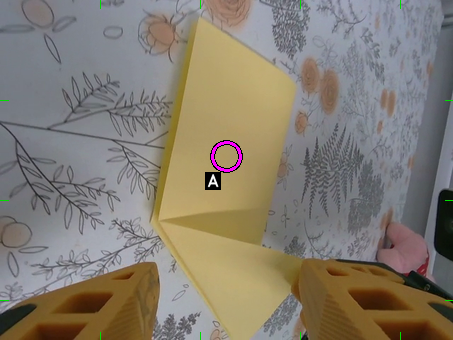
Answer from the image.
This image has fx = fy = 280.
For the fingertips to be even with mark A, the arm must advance 8 centimetres.
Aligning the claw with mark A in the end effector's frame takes 0 centimetres to the left and 1 centimetre up.
